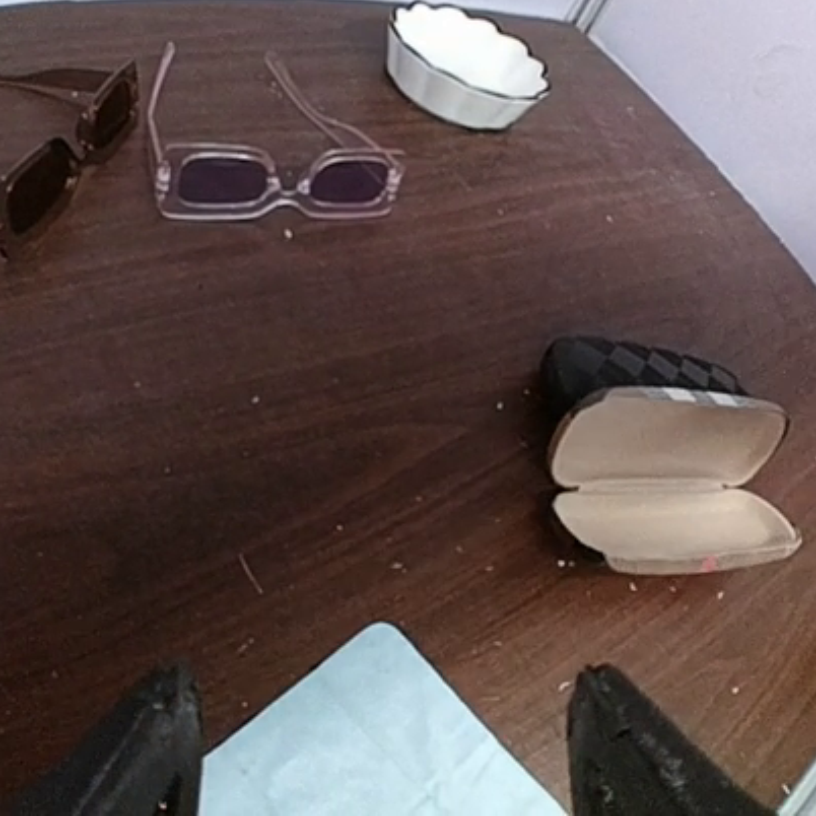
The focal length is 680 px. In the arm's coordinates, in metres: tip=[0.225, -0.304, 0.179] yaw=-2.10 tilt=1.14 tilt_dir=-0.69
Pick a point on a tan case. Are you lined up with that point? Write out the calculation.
Tan case: at (656, 461)
Where the gripper would land, going straight down: (234, 766)
Error right in the picture ≈ 0.198 m
Error up in the picture ≈ 0.152 m
Picture right, in the arm's axes = (cos(yaw), sin(yaw)) = (cos(-2.10), sin(-2.10)) = (-0.505, -0.863)
Picture up, in the arm's axes = (-sin(yaw), cos(yaw)) = (0.863, -0.505)
Move = error right × picture right + error up × picture up = 0.198 × (-0.505, -0.863) + 0.152 × (0.863, -0.505) = (0.031, -0.248) m
New position = tip + move = (0.225, -0.304) + (0.031, -0.248) = (0.256, -0.552) m
Distance to move = √(0.031² + (-0.248)²) = 0.250 m
Lined up (within 0.02 m)? 0.250 ≥ 0.02, so no
